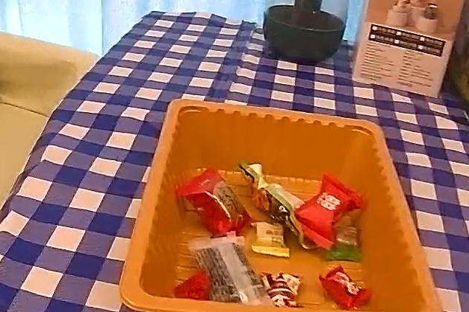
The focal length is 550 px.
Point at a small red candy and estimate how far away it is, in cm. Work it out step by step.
Location: (352, 292)
Endpoints: (325, 273), (363, 305)
Apparent span = √((363 − 325)² + (305 − 273)²) = 50 px
Physical span ≈ 4.0 cm
Depth = focal length × physical span / apparent span = 550 × 4.0 / 50 = 44.0 cm
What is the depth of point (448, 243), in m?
0.527
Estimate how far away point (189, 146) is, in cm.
53.9
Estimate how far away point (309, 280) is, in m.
0.460
